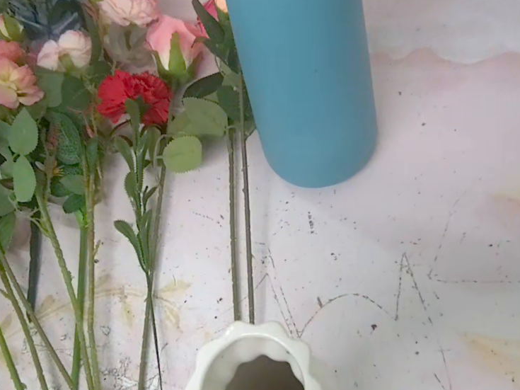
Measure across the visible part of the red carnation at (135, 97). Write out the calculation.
True size ≈ 6.5 cm
Opposite edges: (98, 93), (169, 101)
Size in the image = √((169 − 98)² + (101 − 93)²) = 71 px
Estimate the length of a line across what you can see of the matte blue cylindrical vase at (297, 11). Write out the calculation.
True size ≈ 7.9 cm
Opposite edges: (232, 22), (361, 1)
Size in the image = √((361 − 232)² + (22 − 1)²) = 131 px
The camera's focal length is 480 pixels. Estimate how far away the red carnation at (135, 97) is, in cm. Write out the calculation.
Distance from the camera = focal length × true size / size in the image = 480 × 6.5 / 71 = 43.9 cm
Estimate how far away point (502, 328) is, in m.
0.324
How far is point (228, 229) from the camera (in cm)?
41.9
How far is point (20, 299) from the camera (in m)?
0.423
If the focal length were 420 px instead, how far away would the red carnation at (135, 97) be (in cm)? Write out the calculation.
Distance from the camera = focal length × true size / size in the image = 420 × 6.5 / 71 = 38.5 cm
